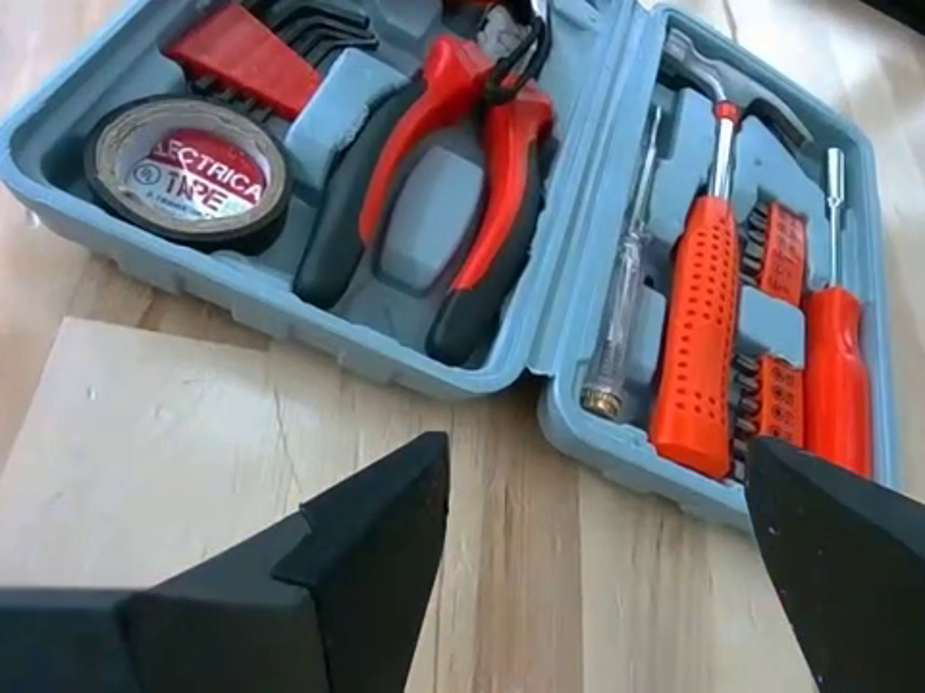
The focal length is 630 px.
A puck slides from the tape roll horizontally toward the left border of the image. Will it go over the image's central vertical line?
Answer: No.
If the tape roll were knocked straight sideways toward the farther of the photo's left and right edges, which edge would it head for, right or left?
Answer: Right.
